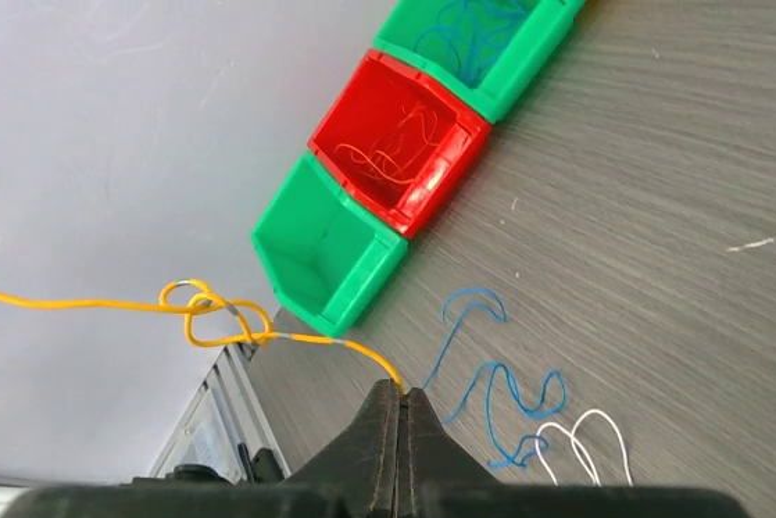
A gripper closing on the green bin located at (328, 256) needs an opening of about 11.8 cm.
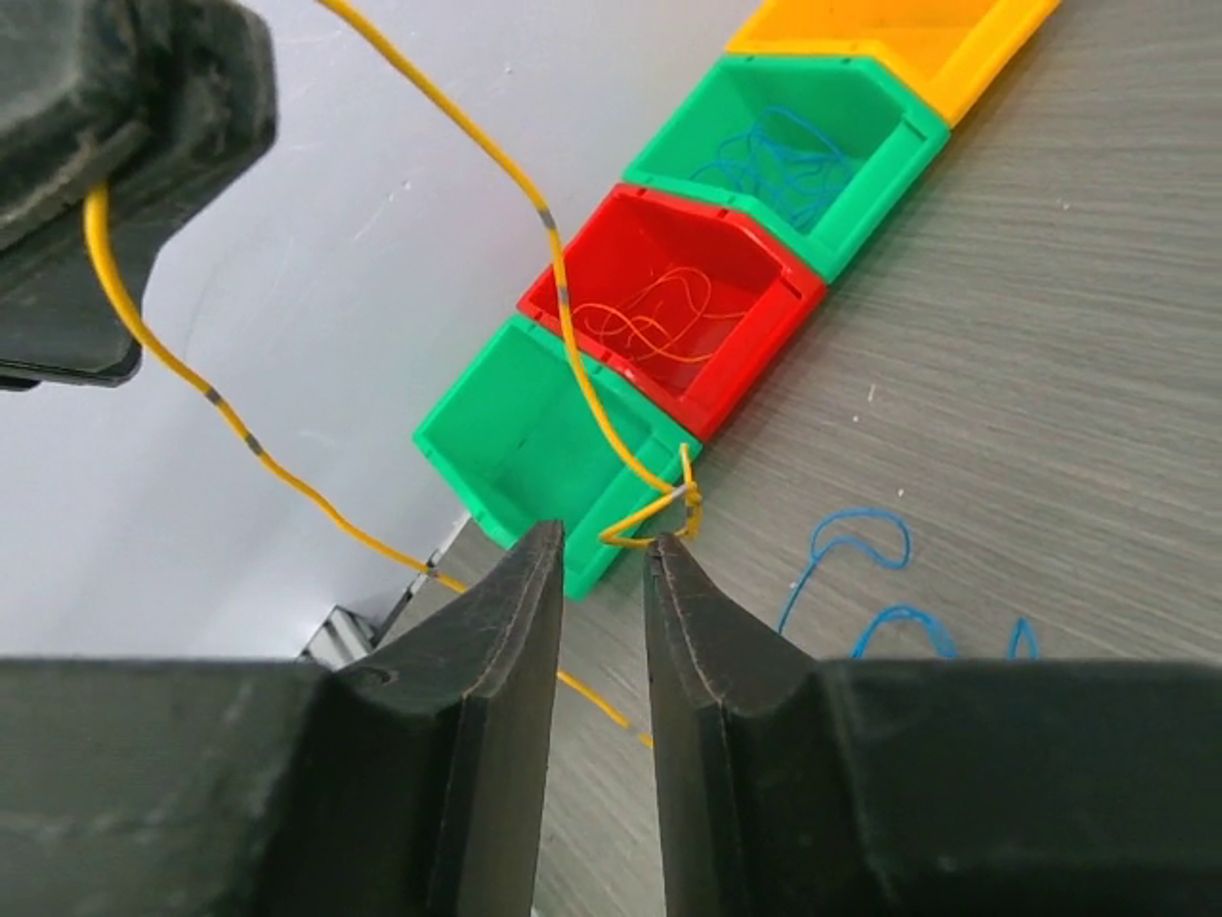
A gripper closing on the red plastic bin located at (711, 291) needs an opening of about 11.7 cm.
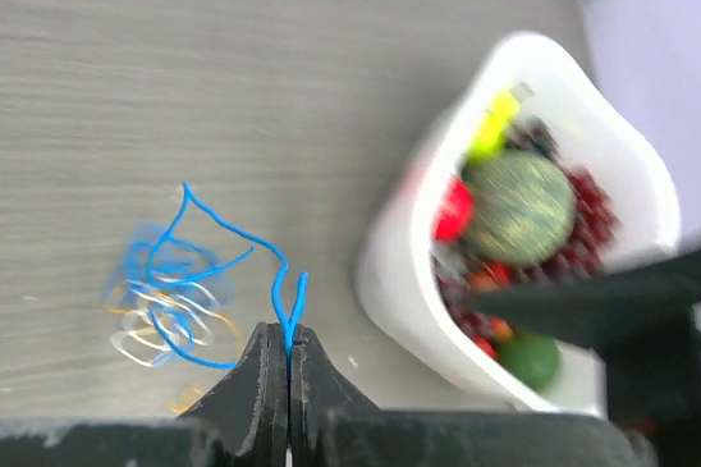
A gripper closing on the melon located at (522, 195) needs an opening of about 10.6 cm.
